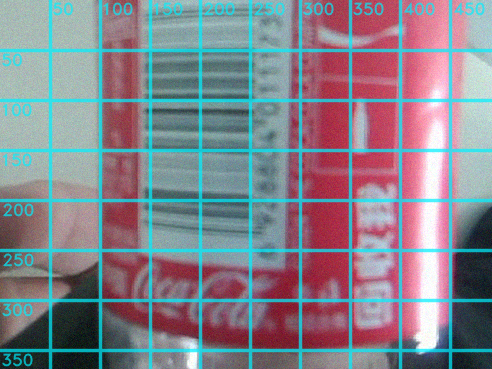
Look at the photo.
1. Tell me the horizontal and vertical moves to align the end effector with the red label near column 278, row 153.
Jog 0.0 centimetres to the right and 4.6 centimetres up.
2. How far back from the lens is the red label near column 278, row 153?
I'd estimate 7.1 centimetres.
